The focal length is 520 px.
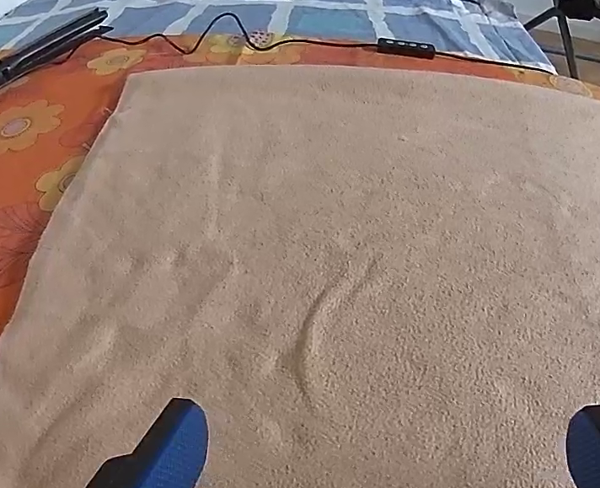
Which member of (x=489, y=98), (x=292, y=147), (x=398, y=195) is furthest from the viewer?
(x=489, y=98)

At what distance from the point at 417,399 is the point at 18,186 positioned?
13.72 inches

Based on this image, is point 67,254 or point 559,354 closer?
point 559,354

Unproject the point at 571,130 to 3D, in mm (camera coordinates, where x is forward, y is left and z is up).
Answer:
(448, -260, 115)

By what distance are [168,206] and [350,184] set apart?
0.425ft

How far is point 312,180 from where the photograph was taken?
0.369 m

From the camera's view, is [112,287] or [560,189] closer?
[112,287]

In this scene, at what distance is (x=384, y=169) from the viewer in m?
0.382

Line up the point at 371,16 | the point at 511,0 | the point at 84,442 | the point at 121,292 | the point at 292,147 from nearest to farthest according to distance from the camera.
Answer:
the point at 84,442 → the point at 121,292 → the point at 292,147 → the point at 371,16 → the point at 511,0

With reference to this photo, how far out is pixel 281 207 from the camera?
13.69 inches

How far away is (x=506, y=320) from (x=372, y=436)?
0.110 m

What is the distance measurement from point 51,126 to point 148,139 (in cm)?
12.8

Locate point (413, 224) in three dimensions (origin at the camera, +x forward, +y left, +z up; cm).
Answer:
(33.9, -7.5, 1.3)

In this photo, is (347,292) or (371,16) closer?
(347,292)

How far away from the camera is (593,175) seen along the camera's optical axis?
396mm

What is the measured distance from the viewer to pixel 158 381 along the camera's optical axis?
250 mm

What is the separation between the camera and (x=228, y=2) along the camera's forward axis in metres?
0.785

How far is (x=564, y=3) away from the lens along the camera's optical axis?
1.051 meters

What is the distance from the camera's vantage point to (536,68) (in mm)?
602

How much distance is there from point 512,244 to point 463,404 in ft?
0.442

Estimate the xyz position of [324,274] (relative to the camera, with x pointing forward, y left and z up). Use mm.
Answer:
(305, -14, -18)

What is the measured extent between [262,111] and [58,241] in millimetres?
206

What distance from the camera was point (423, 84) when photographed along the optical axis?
47.6 centimetres
